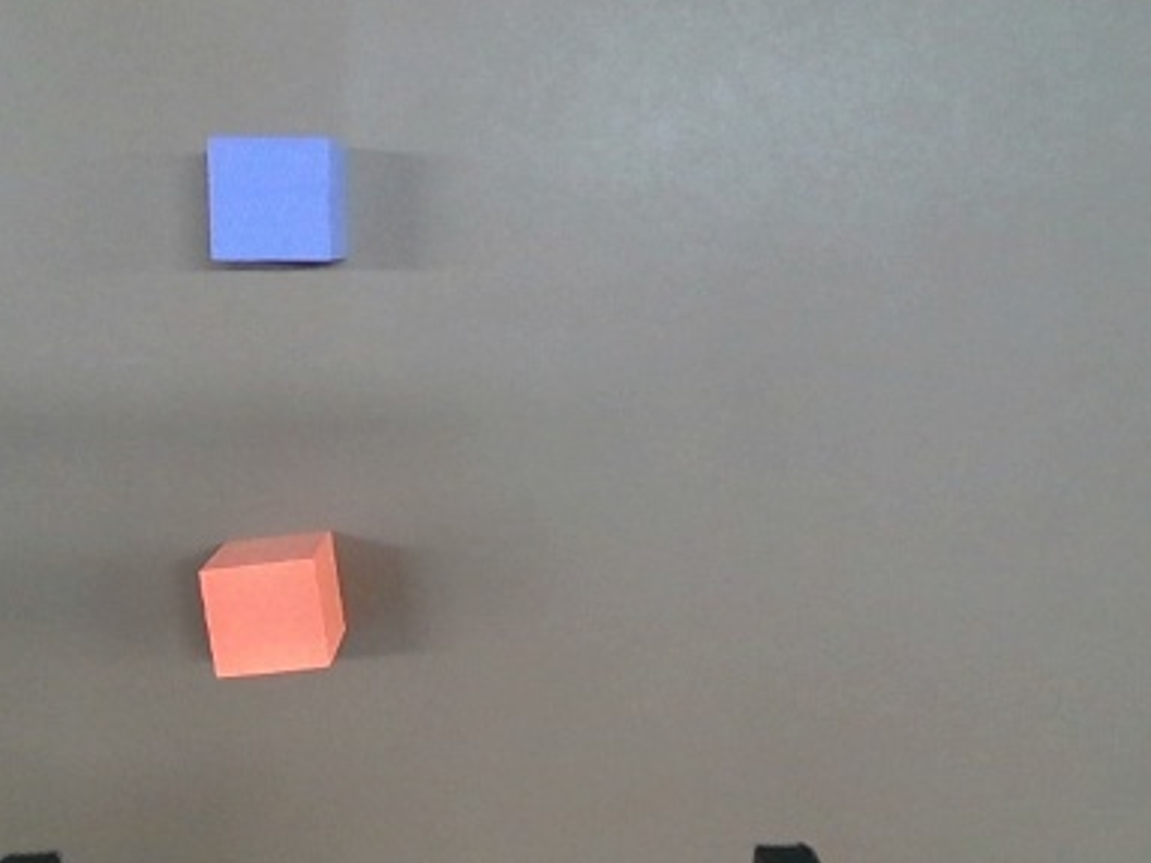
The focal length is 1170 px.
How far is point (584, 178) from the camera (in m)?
0.62
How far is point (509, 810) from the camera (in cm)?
69.7
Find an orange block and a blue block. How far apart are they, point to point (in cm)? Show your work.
Orange block: at (271, 590), depth ~ 60.6 cm
Blue block: at (277, 184), depth ~ 56.5 cm
Offset in the image plane ~ 20.2 cm
Depth offset = 60.6 - 56.5 = 4.1 cm
Straight-line distance = sqrt(offset in the image plane**2 + depth offset**2) = sqrt(20.2**2 + 4.1**2) = 20.6 cm
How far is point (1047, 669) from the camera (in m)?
0.67
